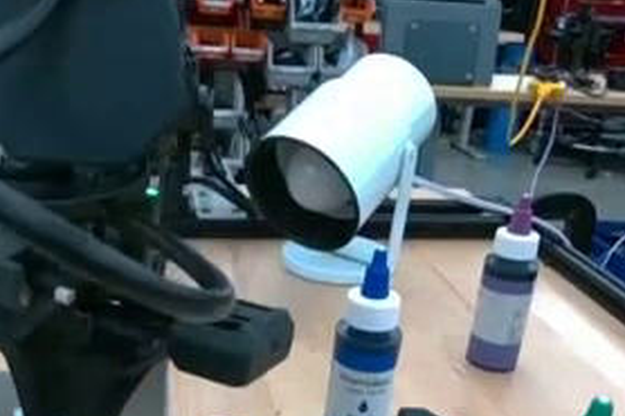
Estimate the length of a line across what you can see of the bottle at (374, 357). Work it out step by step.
Actual size ≈ 3.2 cm
Edges: (333, 352), (397, 361)
Apparent size = √((397 - 333)² + (361 - 352)²) = 65 px
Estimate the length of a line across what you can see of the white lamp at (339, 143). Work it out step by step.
Actual size ≈ 18.0 cm
Edges: (303, 277), (364, 56)
Apparent size = √((364 - 303)² + (277 - 56)²) = 229 px
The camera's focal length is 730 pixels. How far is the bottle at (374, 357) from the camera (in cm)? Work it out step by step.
Distance from the camera = focal length × actual size / apparent size = 730 × 3.2 / 65 = 35.9 cm
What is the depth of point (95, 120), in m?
0.206
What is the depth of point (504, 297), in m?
0.453
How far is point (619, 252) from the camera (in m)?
2.412
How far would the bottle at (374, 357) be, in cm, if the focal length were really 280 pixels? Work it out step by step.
Distance from the camera = focal length × actual size / apparent size = 280 × 3.2 / 65 = 13.8 cm
